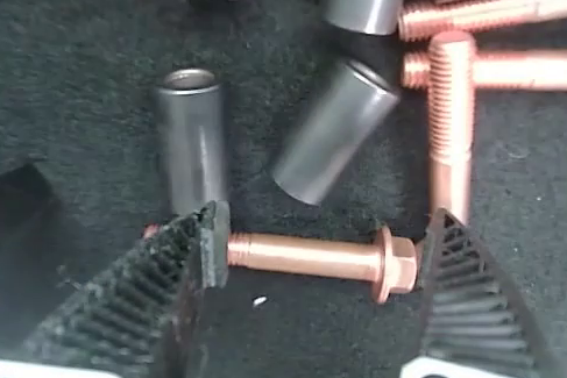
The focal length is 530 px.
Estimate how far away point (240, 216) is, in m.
0.17
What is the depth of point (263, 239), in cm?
16.2
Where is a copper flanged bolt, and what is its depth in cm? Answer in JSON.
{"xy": [324, 257], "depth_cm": 16.0}
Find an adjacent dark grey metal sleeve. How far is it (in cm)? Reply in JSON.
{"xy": [190, 137], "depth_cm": 14.4}
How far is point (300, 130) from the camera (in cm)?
14.6
